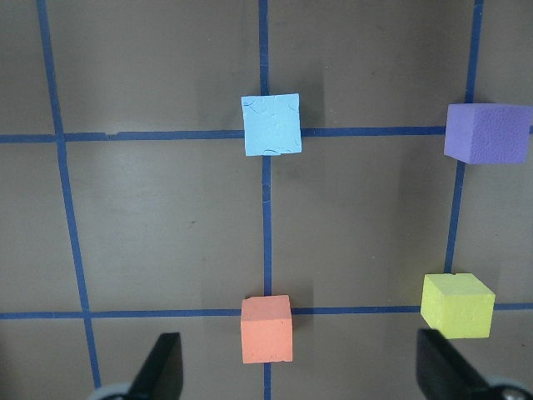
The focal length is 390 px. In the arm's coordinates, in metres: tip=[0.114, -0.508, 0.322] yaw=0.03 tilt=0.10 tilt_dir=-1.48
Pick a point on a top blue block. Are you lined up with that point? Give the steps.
Top blue block: pixel (271, 117)
Where the gripper would land: (276, 192)
Gap right in the picture ≈ -0.005 m
Gap up in the picture ≈ 0.092 m
Picture right, in the arm's axes = (cos(yaw), sin(yaw)) = (cos(0.03), sin(0.03)) = (1.000, 0.030)
Picture up, in the arm's axes = (-sin(yaw), cos(yaw)) = (-0.030, 1.000)
Move = gap right · picture right + gap up · picture up = -0.005 · (1.000, 0.030) + 0.092 · (-0.030, 1.000) = (-0.008, 0.092) m
New position = tip + move = (0.114, -0.508) + (-0.008, 0.092) = (0.106, -0.416) m
Length of the move = √((-0.008)² + 0.092²) = 0.092 m
Lined up (within 0.02 m)? 0.092 ≥ 0.02, so no
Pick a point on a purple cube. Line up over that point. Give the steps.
Purple cube: pixel (485, 133)
Where the gripper would land: (276, 192)
Gap right in the picture ≈ 0.215 m
Gap up in the picture ≈ 0.071 m
Picture right, in the arm's axes = (cos(yaw), sin(yaw)) = (cos(0.03), sin(0.03)) = (1.000, 0.030)
Picture up, in the arm's axes = (-sin(yaw), cos(yaw)) = (-0.030, 1.000)
Move = gap right · picture right + gap up · picture up = 0.215 · (1.000, 0.030) + 0.071 · (-0.030, 1.000) = (0.213, 0.077) m
New position = tip + move = (0.114, -0.508) + (0.213, 0.077) = (0.327, -0.431) m
Length of the move = √(0.213² + 0.077²) = 0.226 m
Lined up before the move (within 0.02 m)? 0.226 ≥ 0.02, so no
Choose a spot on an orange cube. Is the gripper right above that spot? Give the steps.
Orange cube: pixel (265, 316)
Where the gripper would land: (276, 192)
Gap right in the picture ≈ -0.017 m
Gap up in the picture ≈ -0.143 m
Picture right, in the arm's axes = (cos(yaw), sin(yaw)) = (cos(0.03), sin(0.03)) = (1.000, 0.030)
Picture up, in the arm's axes = (-sin(yaw), cos(yaw)) = (-0.030, 1.000)
Move = gap right · picture right + gap up · picture up = -0.017 · (1.000, 0.030) + (-0.143) · (-0.030, 1.000) = (-0.013, -0.144) m
New position = tip + move = (0.114, -0.508) + (-0.013, -0.144) = (0.101, -0.652) m
Length of the move = √((-0.013)² + (-0.144)²) = 0.145 m
Lined up (within 0.02 m)? 0.145 ≥ 0.02, so no
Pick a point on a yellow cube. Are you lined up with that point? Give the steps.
Yellow cube: pixel (458, 303)
Where the gripper would land: (276, 192)
Gap right in the picture ≈ 0.209 m
Gap up in the picture ≈ -0.127 m
Picture right, in the arm's axes = (cos(yaw), sin(yaw)) = (cos(0.03), sin(0.03)) = (1.000, 0.030)
Picture up, in the arm's axes = (-sin(yaw), cos(yaw)) = (-0.030, 1.000)
Move = gap right · picture right + gap up · picture up = 0.209 · (1.000, 0.030) + (-0.127) · (-0.030, 1.000) = (0.213, -0.121) m
New position = tip + move = (0.114, -0.508) + (0.213, -0.121) = (0.327, -0.629) m
Length of the move = √(0.213² + (-0.121)²) = 0.245 m
Lined up (within 0.02 m)? 0.245 ≥ 0.02, so no
